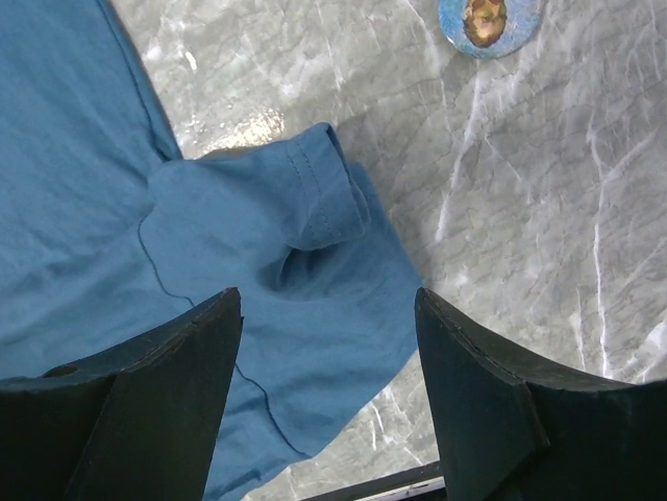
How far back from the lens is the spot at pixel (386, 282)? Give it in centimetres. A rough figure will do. Its depth is about 22 centimetres.
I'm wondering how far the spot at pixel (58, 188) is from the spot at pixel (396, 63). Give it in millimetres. About 203 millimetres, straight-line.
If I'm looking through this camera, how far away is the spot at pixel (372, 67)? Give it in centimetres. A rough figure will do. Maybe 19 centimetres.
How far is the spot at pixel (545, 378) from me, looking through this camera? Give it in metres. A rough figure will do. 0.07 metres or so.
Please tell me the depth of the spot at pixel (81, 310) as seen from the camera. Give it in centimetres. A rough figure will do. Looks like 26 centimetres.
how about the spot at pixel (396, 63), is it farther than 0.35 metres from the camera no
